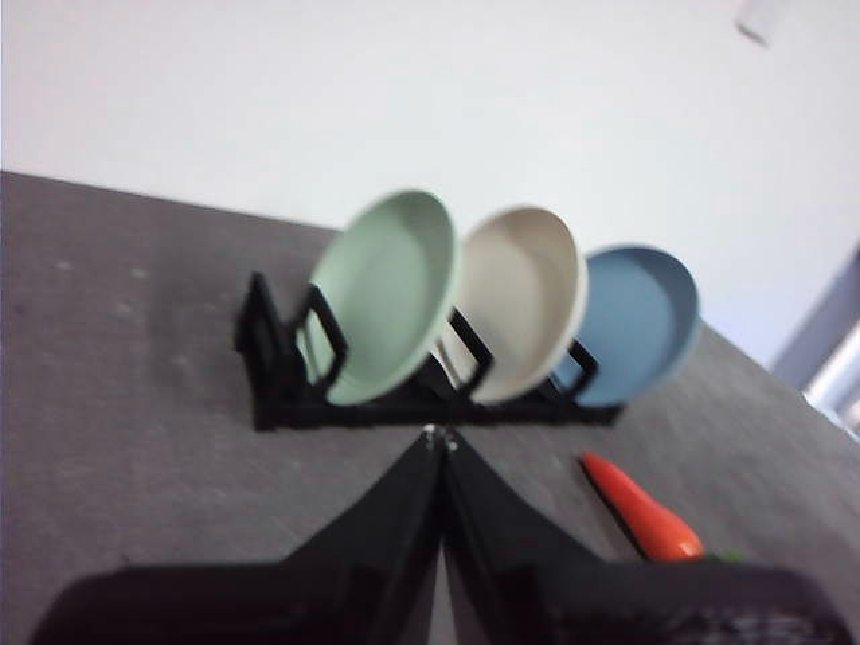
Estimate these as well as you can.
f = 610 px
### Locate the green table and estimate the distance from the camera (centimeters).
Green table not visible

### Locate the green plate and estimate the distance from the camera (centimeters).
[383, 297], 54.8 centimeters

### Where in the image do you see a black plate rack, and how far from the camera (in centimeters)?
[276, 370], 45.6 centimeters

